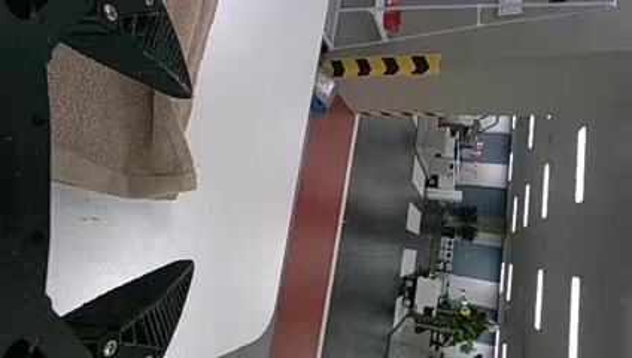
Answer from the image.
Measured in 3D, the distance from the spot at pixel x=543, y=106 to the spot at pixel x=479, y=214 is 44 feet.
The picture puts the spot at pixel x=479, y=214 at a depth of 47 feet.
Between the spot at pixel x=383, y=20 and the spot at pixel x=543, y=106, the object deeper in the scene is the spot at pixel x=543, y=106.
For the spot at pixel x=514, y=284 versus the spot at pixel x=373, y=194, the deeper object is the spot at pixel x=514, y=284.
